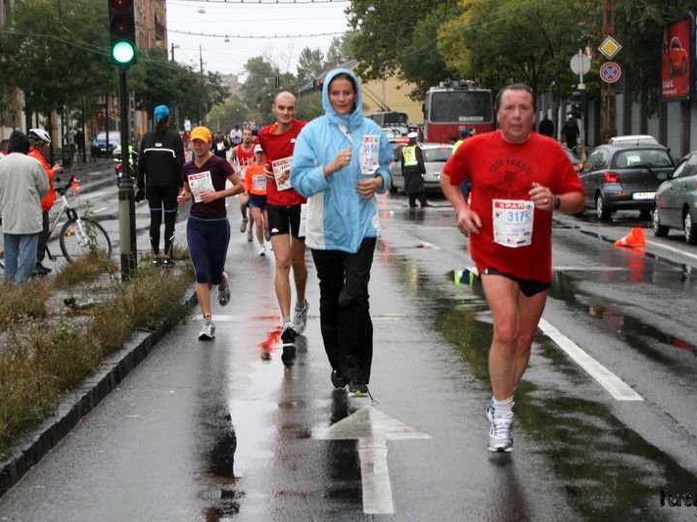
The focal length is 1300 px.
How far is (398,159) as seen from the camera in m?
37.2

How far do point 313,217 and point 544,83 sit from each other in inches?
1866

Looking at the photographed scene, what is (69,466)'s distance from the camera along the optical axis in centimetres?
674

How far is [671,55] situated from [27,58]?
2826 cm

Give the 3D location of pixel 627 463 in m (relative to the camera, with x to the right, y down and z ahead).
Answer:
(1.41, 1.03, 6.55)

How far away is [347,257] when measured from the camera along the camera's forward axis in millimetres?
8141

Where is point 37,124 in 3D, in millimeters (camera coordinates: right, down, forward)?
(-15462, -6794, 64607)

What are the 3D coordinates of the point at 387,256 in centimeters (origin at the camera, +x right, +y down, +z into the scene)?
(55, -6, 1842)

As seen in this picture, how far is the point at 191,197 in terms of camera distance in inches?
450

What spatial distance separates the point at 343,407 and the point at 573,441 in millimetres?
1614

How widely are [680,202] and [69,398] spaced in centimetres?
1469

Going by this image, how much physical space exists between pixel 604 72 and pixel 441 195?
18.5 feet

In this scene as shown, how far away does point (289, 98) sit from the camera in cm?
1036

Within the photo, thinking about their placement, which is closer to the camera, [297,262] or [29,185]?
[297,262]

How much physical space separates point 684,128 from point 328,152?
3950 cm

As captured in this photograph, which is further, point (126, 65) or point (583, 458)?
point (126, 65)

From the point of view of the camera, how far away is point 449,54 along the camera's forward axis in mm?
61063

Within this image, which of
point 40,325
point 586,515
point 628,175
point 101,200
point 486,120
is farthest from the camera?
point 486,120

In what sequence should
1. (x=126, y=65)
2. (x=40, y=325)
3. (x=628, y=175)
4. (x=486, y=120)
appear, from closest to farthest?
(x=40, y=325)
(x=126, y=65)
(x=628, y=175)
(x=486, y=120)

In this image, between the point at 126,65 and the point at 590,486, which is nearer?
the point at 590,486

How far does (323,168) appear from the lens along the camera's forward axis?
25.7ft

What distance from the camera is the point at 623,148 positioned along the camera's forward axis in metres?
26.4

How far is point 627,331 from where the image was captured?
1109cm
